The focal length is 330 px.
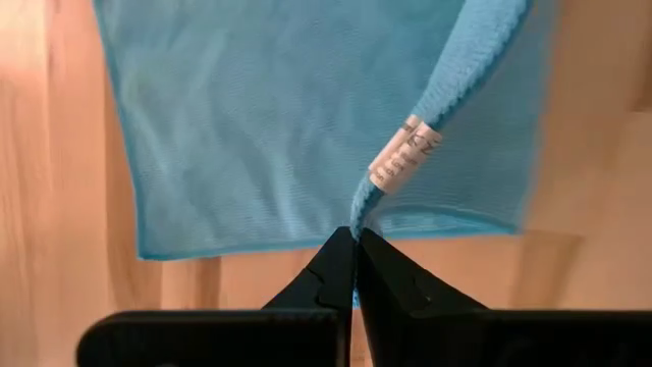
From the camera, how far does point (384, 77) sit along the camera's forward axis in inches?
7.29

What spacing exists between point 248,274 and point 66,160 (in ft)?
0.50

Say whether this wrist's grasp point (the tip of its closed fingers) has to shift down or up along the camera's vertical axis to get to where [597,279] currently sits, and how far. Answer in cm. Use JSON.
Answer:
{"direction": "down", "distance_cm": 3.3}

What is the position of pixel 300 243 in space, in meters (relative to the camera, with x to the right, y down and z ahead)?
(-0.018, 0.036, 0.209)

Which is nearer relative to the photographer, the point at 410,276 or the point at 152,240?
the point at 410,276

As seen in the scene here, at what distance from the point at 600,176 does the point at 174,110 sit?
25.0cm

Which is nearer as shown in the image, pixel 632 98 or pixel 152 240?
pixel 632 98

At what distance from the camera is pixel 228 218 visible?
215mm

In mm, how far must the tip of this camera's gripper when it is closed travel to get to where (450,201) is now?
98

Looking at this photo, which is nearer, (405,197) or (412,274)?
(412,274)

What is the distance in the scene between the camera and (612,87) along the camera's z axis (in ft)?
0.55

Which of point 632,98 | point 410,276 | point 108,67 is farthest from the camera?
point 108,67

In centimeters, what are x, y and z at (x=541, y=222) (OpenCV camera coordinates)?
(11.9, 2.0, 18.2)

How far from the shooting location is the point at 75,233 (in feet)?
0.78

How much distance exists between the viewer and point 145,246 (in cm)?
22.9

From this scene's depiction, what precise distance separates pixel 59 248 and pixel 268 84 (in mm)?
200

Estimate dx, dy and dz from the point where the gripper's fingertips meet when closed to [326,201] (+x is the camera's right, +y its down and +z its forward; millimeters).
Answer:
(-11, -10, 92)

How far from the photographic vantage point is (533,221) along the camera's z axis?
183 millimetres

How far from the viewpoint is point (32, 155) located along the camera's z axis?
233mm

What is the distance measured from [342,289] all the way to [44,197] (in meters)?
0.27

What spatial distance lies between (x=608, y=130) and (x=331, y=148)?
0.481ft

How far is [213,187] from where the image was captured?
213 millimetres

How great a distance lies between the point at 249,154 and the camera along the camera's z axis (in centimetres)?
20.6

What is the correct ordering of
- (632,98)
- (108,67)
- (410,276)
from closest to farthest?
(410,276), (632,98), (108,67)

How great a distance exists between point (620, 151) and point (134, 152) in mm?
286

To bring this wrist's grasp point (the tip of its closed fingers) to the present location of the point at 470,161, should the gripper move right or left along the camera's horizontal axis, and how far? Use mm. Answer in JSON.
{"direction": "right", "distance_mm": 69}

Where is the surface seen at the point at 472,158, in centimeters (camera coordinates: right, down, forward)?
(8.0, -1.5, 18.2)
